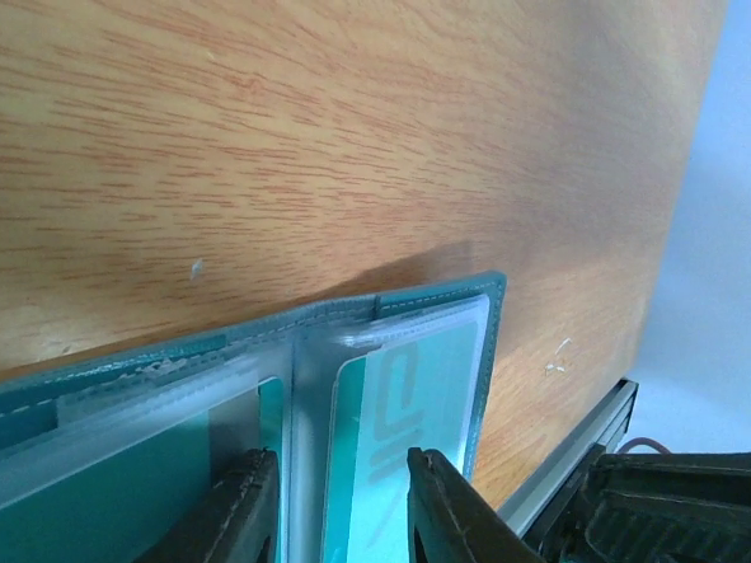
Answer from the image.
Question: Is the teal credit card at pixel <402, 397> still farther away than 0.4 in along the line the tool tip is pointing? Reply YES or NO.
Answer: YES

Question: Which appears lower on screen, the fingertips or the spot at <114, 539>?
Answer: the spot at <114, 539>

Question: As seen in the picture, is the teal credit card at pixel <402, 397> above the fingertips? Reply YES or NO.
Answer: YES

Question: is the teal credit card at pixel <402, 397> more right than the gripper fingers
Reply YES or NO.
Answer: YES

